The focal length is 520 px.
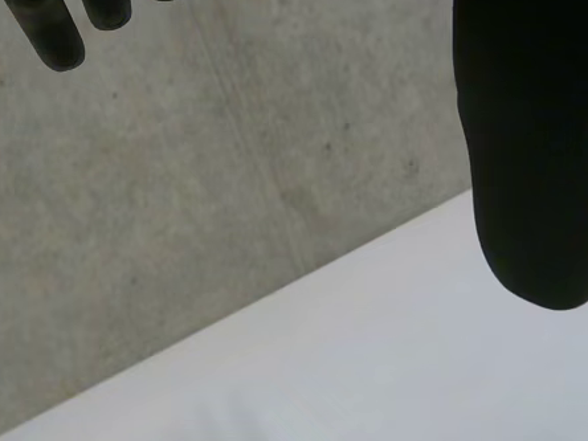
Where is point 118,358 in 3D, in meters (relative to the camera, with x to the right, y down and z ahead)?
(-0.222, 0.174, 0.656)

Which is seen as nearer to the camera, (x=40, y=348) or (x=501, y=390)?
(x=501, y=390)

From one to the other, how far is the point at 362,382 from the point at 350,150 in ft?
1.165

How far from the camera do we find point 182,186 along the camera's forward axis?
651 mm

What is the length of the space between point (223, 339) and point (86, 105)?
32.5 cm

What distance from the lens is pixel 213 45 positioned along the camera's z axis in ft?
2.090

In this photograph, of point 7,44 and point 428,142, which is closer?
point 7,44

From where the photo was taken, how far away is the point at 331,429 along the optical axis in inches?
16.87

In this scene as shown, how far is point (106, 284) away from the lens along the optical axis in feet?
2.088

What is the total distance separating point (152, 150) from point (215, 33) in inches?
6.52

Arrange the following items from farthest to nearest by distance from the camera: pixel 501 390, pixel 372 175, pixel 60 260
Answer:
pixel 372 175, pixel 60 260, pixel 501 390

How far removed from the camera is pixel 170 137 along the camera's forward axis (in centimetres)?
63.6

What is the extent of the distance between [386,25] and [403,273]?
34.7cm

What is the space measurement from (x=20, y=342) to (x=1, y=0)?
394 mm

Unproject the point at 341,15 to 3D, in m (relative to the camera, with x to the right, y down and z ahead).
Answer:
(0.064, -0.278, 0.692)

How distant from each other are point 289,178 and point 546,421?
43.1cm

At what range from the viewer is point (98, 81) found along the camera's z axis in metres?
0.594

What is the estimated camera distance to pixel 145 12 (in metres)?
0.601

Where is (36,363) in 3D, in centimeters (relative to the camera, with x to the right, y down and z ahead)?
(-31.1, 17.3, 62.1)

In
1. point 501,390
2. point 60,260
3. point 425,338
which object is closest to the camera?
point 501,390

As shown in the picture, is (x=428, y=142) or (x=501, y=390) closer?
(x=501, y=390)

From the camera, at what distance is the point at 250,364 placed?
0.565 m

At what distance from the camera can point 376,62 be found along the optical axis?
722 millimetres
